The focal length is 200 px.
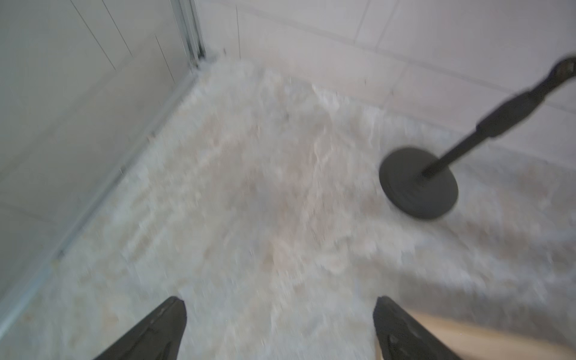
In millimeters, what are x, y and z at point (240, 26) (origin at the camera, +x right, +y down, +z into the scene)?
(-73, -284, 375)

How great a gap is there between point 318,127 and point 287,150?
71 millimetres

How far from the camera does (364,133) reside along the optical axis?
33.8cm

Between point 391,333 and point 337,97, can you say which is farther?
point 337,97

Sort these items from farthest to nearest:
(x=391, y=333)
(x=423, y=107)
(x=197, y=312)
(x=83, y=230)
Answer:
(x=423, y=107) → (x=83, y=230) → (x=197, y=312) → (x=391, y=333)

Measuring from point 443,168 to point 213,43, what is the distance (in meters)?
0.458

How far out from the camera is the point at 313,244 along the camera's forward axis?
0.255 meters

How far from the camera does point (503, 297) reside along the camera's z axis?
0.250 metres

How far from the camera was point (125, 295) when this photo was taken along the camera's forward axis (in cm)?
21.7

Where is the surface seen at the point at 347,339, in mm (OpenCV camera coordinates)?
(73, 152, 217)

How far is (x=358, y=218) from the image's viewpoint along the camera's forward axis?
0.899ft

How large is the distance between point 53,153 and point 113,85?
10.9 centimetres

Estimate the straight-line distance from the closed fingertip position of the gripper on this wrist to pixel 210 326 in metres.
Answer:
0.162

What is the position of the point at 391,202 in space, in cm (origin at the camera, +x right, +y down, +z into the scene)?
(16.1, 1.8, 28.8)

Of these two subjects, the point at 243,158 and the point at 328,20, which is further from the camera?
the point at 328,20

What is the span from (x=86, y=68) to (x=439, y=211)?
48.3 cm

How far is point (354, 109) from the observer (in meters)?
0.359

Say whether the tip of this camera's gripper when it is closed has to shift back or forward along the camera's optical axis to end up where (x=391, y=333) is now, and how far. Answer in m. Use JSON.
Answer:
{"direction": "back", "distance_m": 0.018}

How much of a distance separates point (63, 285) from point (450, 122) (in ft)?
1.952

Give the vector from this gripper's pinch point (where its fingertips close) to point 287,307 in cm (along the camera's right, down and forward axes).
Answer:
(0.9, 7.4, 12.9)

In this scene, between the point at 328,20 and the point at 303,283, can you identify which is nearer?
the point at 303,283

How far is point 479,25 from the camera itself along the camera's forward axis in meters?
0.272

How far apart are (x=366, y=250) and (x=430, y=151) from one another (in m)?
0.206

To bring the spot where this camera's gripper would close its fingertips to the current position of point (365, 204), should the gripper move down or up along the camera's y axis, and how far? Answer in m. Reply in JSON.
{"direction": "up", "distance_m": 0.030}

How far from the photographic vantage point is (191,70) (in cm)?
38.5

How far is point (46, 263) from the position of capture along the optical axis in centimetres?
23.6

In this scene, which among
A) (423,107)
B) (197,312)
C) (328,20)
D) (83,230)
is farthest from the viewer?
(423,107)
